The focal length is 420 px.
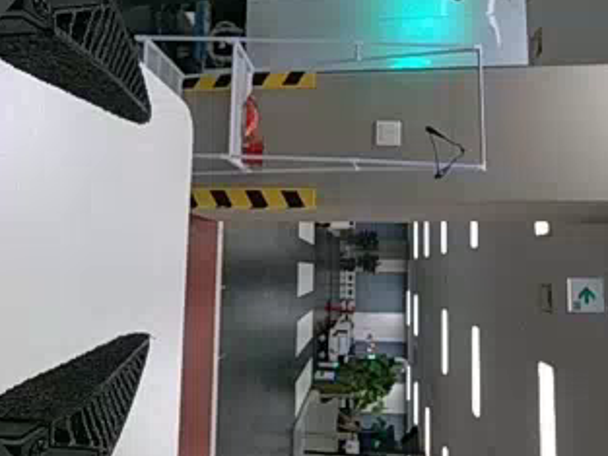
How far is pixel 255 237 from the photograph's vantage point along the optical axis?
432.0 cm

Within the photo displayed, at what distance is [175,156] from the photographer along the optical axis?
21.82 inches

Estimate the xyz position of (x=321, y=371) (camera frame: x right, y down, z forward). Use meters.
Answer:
(0.385, 3.138, 9.167)

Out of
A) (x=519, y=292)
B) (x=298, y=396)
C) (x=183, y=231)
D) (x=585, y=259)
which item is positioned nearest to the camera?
(x=183, y=231)

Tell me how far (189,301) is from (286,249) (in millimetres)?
3182

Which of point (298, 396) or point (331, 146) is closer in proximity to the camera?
point (331, 146)

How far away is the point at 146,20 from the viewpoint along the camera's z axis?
2193 mm

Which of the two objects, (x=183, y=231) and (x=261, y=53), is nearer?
(x=183, y=231)

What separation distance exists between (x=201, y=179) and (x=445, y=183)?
1236 mm

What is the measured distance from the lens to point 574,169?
6.341ft

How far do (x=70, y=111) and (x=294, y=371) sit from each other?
6419 millimetres

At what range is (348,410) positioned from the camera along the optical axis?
29.873 feet

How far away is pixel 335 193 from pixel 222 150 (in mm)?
636

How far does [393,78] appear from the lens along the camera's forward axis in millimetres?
2126

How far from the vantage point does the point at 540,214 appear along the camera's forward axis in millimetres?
2325

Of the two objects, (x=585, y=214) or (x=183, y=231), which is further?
(x=585, y=214)

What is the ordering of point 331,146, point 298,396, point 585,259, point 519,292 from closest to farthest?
point 331,146 → point 585,259 → point 519,292 → point 298,396

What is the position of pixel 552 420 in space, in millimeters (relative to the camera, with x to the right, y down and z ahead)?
(2178, 1687, 3590)

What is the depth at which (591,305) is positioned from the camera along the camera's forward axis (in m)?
2.701

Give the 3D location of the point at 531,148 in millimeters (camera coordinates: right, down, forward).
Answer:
(1089, -382, 1973)

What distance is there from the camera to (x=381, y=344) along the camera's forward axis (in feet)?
43.320

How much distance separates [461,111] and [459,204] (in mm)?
462

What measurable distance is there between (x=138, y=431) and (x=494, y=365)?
5.712 m
